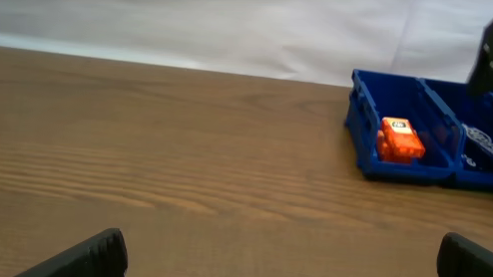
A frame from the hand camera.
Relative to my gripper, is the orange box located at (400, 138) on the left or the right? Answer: Right, judging by the image.
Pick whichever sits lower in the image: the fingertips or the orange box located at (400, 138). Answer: In the image, the fingertips appear lower than the orange box located at (400, 138).
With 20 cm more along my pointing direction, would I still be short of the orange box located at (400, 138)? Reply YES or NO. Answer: YES.
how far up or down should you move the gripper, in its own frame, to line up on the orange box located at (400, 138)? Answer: You'd move 10.9 cm down.
